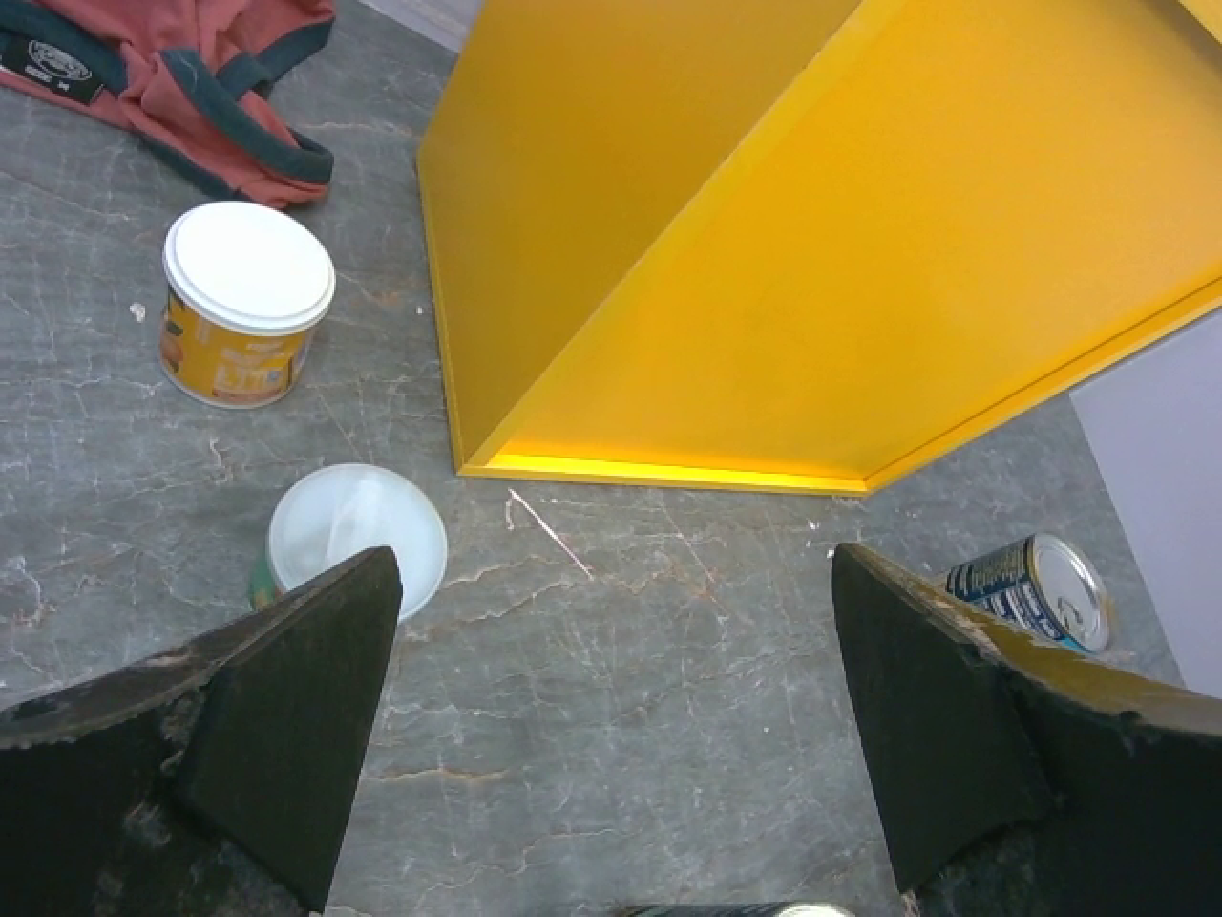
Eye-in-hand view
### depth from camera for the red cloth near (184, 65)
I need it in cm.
That's 35.0 cm.

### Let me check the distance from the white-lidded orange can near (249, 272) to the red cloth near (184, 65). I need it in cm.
It comes to 12.7 cm.

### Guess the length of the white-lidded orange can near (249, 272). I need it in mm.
I'd put the white-lidded orange can near (249, 272) at 93 mm.

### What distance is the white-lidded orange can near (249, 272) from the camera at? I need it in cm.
That's 30.9 cm.

